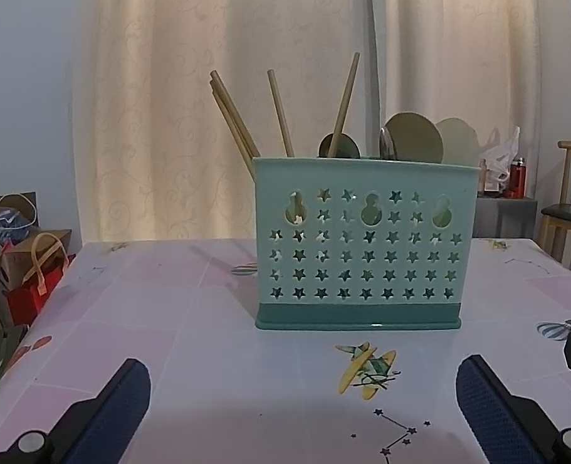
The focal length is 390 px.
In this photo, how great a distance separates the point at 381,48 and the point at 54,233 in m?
1.501

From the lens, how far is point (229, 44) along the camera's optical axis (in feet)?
4.704

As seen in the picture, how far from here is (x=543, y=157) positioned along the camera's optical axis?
5.504 ft

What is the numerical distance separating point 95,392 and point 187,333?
107mm

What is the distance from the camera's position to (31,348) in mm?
289

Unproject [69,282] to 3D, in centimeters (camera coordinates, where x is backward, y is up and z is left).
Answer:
(-45.9, -6.3, 29.1)

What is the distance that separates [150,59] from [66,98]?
0.396m

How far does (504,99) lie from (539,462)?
2.097m

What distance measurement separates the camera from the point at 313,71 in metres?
1.491

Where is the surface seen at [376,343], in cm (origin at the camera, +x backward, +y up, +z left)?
(-31.6, -9.6, -7.8)

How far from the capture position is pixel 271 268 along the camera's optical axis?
0.333 m

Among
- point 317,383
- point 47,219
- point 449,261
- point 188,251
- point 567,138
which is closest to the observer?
point 317,383

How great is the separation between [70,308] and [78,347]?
9.2 centimetres

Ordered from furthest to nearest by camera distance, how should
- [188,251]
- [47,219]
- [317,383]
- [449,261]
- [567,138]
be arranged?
[567,138]
[47,219]
[188,251]
[449,261]
[317,383]

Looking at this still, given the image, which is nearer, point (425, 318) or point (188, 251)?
point (425, 318)

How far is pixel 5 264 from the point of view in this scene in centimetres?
102.0

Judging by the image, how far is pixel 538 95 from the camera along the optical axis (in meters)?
1.640

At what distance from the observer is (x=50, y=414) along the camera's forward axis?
211mm

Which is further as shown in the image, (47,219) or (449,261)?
(47,219)

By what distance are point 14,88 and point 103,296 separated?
50.74 inches

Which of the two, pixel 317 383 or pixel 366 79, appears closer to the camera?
pixel 317 383

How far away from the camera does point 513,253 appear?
56.1cm

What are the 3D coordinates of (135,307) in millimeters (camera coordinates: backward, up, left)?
(-379, -77, 158)
